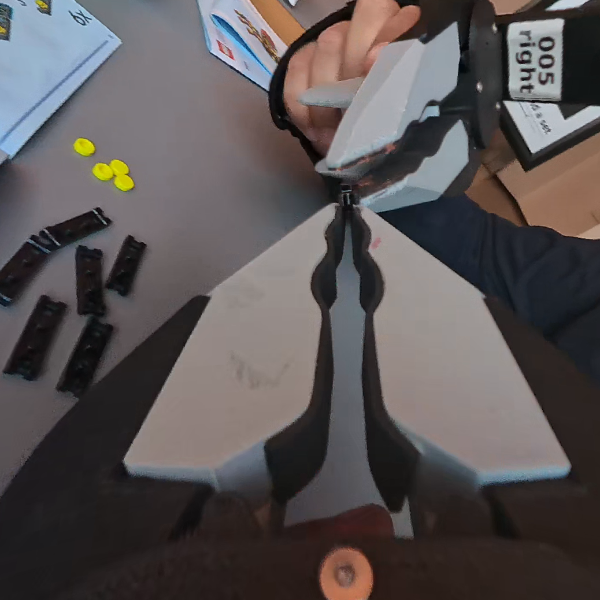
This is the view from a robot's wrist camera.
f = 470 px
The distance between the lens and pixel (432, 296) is 9.3 cm.
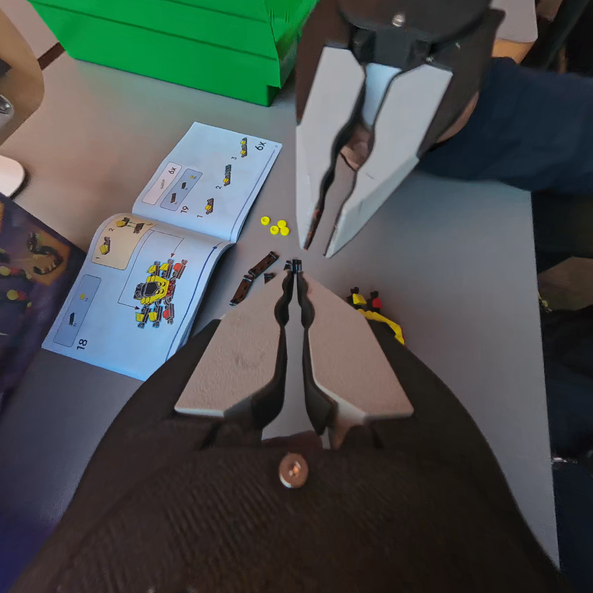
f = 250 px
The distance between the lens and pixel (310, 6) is 27.9 cm.
